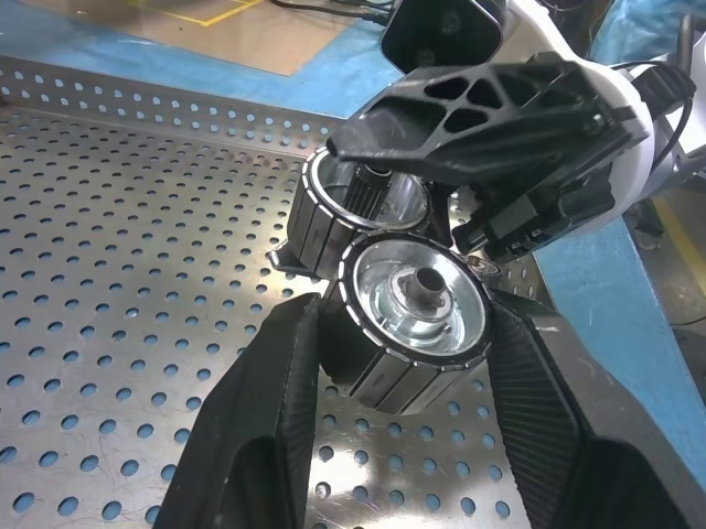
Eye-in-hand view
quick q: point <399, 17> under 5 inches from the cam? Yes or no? no
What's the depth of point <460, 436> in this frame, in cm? roughly 20.0 centimetres
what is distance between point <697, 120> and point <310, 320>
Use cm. roughly 20.0 centimetres
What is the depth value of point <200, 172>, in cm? roughly 33.3 centimetres
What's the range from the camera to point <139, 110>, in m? roughly 0.361 metres
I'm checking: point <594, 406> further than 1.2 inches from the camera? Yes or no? yes
